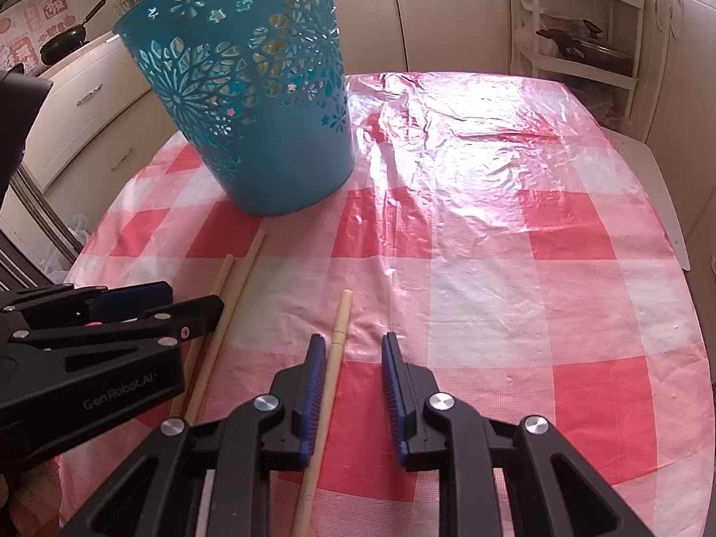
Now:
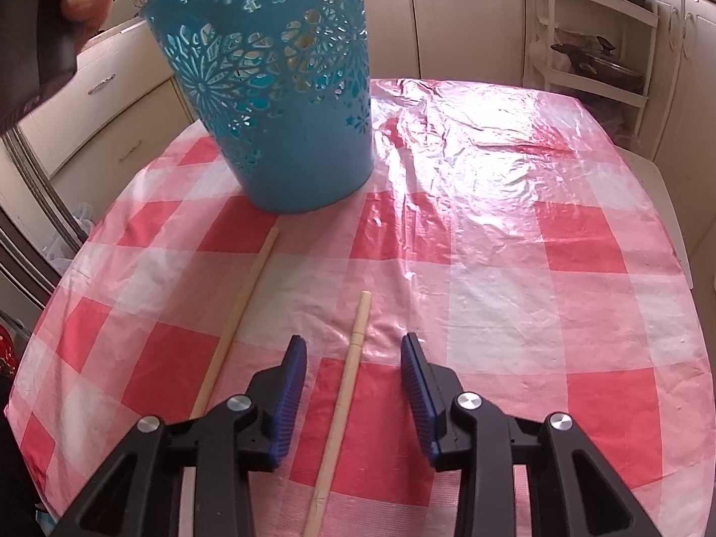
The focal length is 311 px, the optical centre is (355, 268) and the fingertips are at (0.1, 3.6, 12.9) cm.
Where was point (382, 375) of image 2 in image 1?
[364, 373]
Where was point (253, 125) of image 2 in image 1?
[229, 133]
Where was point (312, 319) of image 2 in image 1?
[296, 319]
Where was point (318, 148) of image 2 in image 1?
[295, 150]
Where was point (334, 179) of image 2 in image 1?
[313, 179]
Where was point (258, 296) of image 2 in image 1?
[245, 299]
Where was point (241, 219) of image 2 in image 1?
[227, 224]
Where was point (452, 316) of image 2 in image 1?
[433, 311]
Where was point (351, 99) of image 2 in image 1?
[325, 99]
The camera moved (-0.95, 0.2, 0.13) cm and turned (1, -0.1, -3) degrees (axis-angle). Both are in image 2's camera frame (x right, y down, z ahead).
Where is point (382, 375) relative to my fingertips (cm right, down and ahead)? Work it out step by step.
Match in image 1: (364, 373)
Lens distortion: small
With the camera's turn undone = (364, 373) rotated by (-1, 0.1, 3) degrees = (359, 379)
Disparity in x = 359 - 382 = -23 px
Pixels from centre = 359 - 355 = 4 px
Depth = (focal length * move right - pixels from centre * move ahead) / disparity = (311 * (-0.95) - 4 * 0.13) / (-23) = (-295.45 - 0.52) / (-23) = -295.97 / (-23) = 12.9 cm
Right of the camera ~ 1.2 cm
Down from the camera ~ 4.6 cm
Offset = (right, down, depth) - fingertips = (1.2, 4.6, 12.9) - (0.1, 3.6, 12.9) = (1.1, 1.0, 0.0) cm
Between the fingers? yes
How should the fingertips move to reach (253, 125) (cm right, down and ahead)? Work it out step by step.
Match in image 1: (229, 133)
Lens distortion: too large to triangulate
Depth by eye ~ 14.4 cm
Right of the camera ~ -5.3 cm
Down from the camera ~ -7.5 cm
Offset = (right, down, depth) - fingertips = (-5.3, -7.5, 14.4) - (0.1, 3.6, 12.9) = (-5.4, -11.1, 1.5) cm
Between the fingers? no
